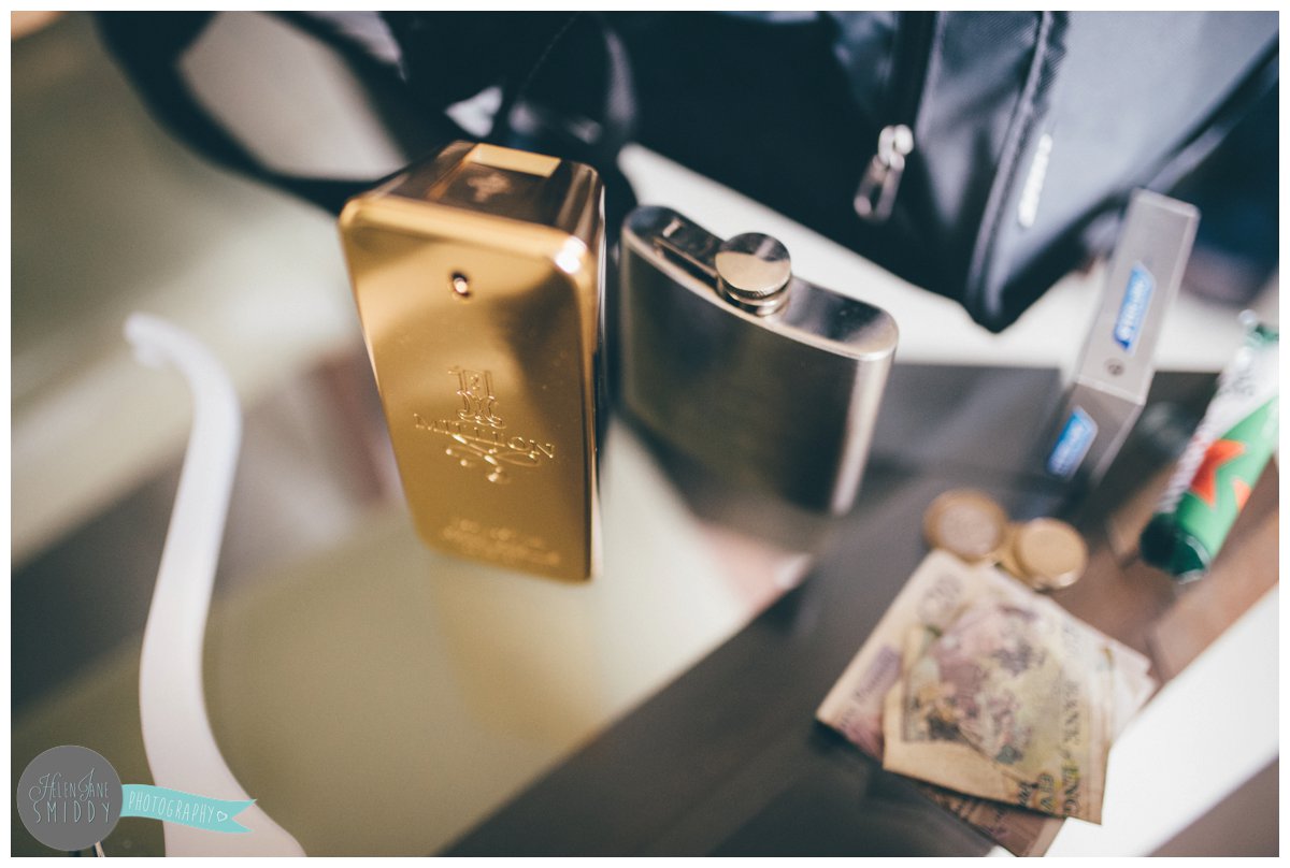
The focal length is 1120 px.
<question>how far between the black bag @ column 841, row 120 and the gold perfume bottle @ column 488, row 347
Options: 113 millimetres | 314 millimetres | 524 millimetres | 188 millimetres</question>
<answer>188 millimetres</answer>
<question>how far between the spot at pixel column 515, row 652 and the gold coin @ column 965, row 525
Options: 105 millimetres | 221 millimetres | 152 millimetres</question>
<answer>152 millimetres</answer>
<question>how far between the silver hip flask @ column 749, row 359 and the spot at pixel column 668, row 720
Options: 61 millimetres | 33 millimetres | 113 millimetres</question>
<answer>113 millimetres</answer>
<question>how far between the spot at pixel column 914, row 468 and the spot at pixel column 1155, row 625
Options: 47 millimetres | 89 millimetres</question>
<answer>89 millimetres</answer>
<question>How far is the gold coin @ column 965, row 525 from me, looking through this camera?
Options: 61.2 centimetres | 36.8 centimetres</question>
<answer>36.8 centimetres</answer>
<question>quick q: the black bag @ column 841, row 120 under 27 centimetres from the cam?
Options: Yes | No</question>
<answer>No</answer>
